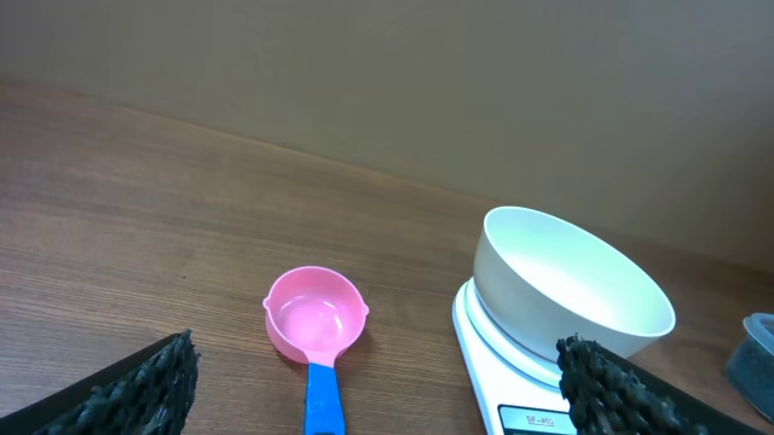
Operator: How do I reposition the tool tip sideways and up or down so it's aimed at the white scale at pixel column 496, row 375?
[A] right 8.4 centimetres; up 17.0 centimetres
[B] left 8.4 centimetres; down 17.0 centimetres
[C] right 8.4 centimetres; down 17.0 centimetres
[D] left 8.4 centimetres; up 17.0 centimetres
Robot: C
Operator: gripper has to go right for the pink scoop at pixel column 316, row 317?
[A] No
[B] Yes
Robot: A
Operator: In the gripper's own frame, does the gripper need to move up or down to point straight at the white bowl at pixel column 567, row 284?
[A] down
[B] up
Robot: A
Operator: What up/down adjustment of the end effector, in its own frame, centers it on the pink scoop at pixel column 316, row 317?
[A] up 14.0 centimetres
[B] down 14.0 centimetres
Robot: B
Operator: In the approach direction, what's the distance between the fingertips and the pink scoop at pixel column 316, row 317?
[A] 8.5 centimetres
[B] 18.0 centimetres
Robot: B
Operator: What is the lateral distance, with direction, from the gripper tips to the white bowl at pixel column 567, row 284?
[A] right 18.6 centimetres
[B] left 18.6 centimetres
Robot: A
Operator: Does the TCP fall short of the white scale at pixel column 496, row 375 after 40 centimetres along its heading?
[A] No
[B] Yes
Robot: A
